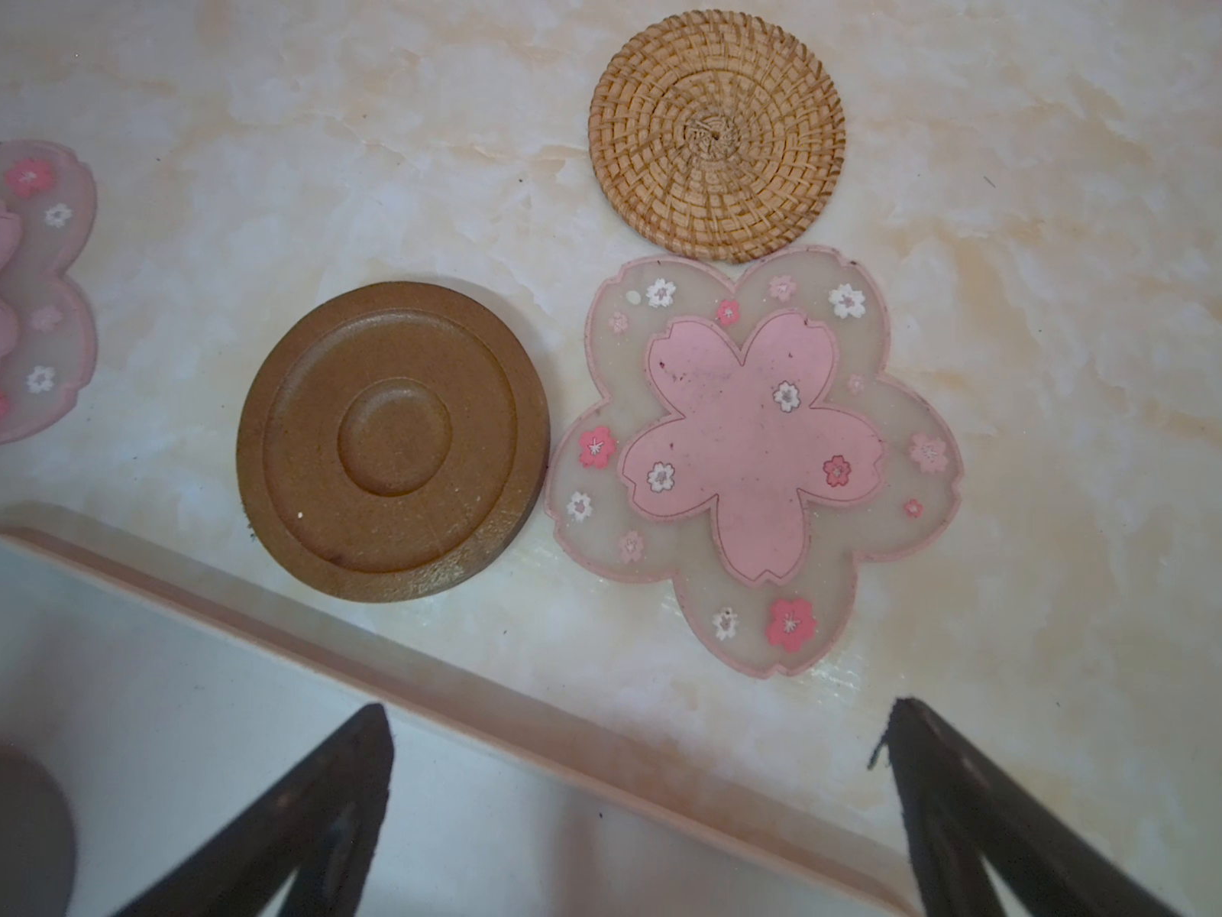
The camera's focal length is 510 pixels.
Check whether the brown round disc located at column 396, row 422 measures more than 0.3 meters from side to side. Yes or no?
no
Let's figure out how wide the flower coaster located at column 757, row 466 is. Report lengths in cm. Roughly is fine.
around 15 centimeters
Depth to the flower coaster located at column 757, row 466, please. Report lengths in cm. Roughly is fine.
around 19 centimeters
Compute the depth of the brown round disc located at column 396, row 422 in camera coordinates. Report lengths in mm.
around 191 millimeters
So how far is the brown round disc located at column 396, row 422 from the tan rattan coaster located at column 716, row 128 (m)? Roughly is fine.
around 0.17 meters
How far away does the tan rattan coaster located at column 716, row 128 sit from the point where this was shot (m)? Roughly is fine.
around 0.22 meters
